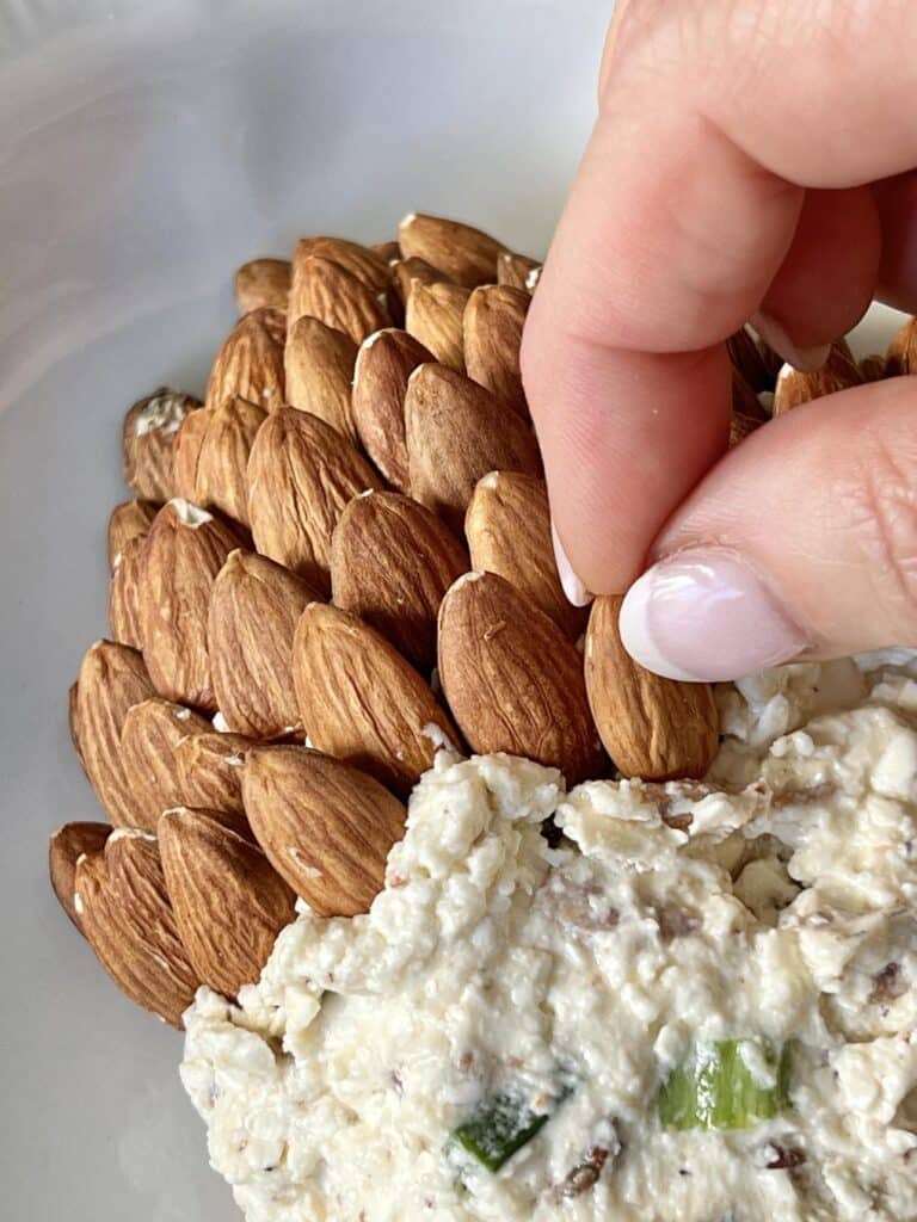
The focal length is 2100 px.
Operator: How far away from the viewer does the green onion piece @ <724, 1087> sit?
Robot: about 0.194 meters
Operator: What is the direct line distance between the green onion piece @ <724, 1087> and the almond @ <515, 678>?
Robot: about 0.043 meters
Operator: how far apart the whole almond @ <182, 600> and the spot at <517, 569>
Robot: about 0.039 meters
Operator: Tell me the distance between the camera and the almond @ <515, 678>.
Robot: about 0.198 meters
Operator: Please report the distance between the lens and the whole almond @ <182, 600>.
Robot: about 0.221 meters
